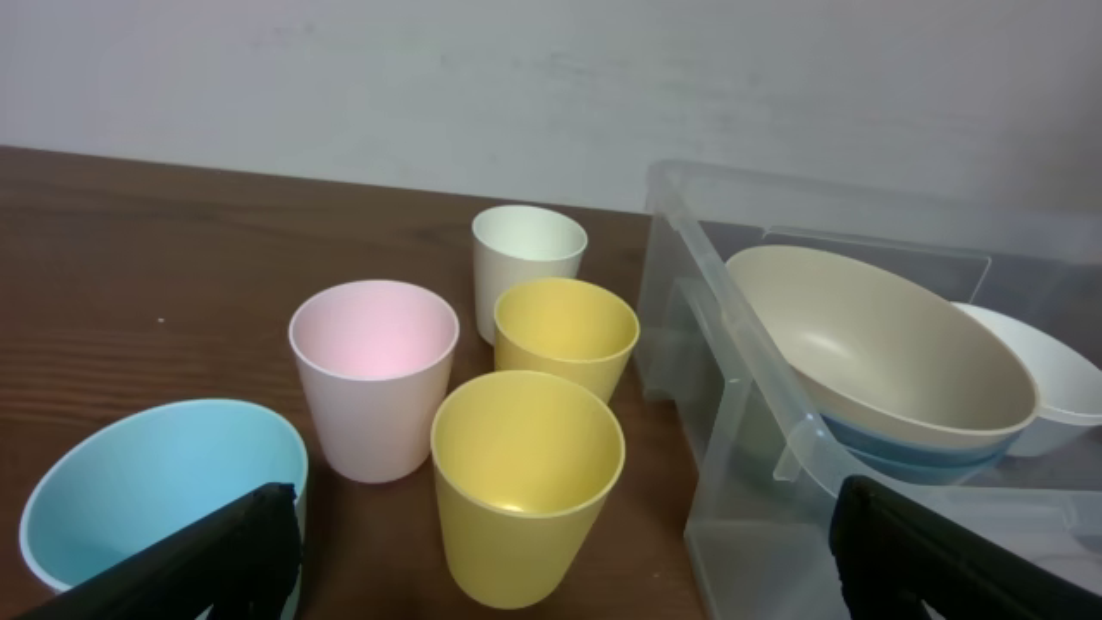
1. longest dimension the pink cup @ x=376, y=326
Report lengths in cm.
9.9 centimetres
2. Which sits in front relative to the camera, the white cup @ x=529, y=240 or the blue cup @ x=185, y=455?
the blue cup
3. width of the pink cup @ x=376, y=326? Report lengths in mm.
66 millimetres
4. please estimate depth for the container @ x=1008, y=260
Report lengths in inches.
16.7 inches
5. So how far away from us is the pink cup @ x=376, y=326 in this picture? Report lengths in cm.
29.4 centimetres
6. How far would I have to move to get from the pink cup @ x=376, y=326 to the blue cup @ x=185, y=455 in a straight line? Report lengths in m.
0.108 metres
